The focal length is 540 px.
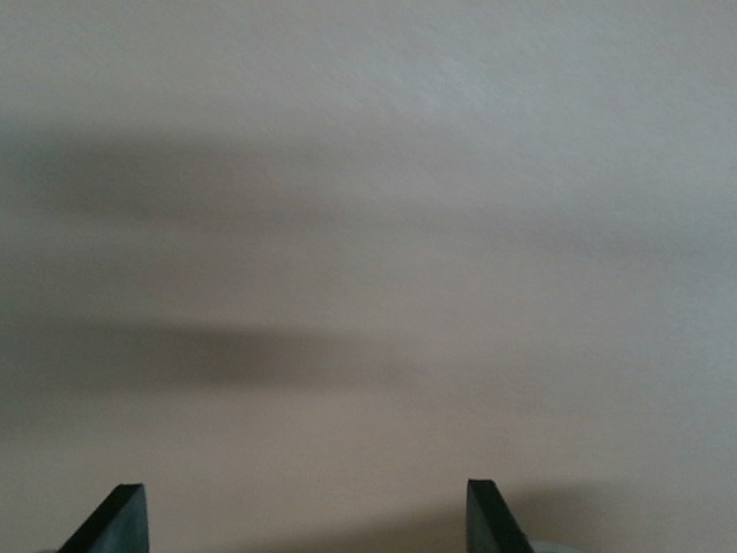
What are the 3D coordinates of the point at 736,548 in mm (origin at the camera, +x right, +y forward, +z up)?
(239, 358, -177)

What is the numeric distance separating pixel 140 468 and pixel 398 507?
5.70 inches

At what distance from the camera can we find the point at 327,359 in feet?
0.91

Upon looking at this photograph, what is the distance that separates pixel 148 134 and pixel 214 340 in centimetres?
10.1

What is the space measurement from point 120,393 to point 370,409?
128mm

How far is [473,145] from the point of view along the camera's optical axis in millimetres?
260

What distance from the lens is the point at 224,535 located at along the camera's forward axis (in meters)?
0.30

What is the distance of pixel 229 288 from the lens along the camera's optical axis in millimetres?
259

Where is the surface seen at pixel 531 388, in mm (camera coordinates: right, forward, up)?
(89, 301, -62)

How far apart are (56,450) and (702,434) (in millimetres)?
365

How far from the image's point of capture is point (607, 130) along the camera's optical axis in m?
0.27

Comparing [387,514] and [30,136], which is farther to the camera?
[387,514]

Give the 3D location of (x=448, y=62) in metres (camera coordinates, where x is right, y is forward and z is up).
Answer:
(0.036, 0.247, 0.097)

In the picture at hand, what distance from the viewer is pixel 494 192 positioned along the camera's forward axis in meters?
0.27

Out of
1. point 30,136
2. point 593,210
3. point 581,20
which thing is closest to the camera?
point 30,136

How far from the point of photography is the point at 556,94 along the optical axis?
0.26m

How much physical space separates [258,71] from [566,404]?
23.7cm

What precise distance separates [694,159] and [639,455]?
0.17m

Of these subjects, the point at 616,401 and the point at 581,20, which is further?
the point at 616,401

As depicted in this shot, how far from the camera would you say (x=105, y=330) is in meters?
0.25

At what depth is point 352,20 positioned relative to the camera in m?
0.24

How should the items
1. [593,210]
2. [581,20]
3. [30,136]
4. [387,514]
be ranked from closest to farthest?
[30,136] → [581,20] → [593,210] → [387,514]
